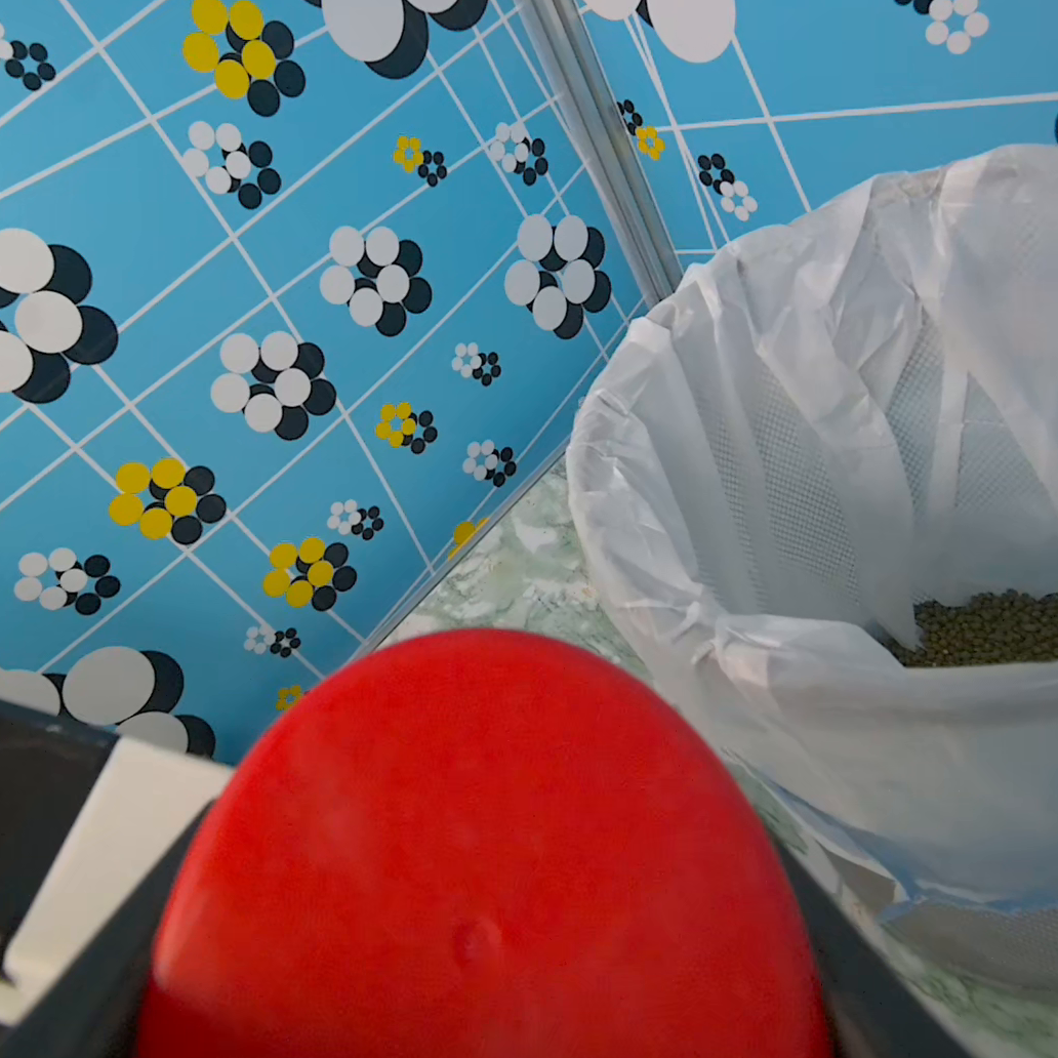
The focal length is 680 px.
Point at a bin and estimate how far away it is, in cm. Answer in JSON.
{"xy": [818, 440], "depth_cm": 35.9}
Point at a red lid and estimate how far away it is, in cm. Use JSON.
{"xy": [485, 856], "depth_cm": 6.8}
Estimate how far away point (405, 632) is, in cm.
68.2
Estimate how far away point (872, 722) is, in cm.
16.4
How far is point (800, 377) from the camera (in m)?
0.340
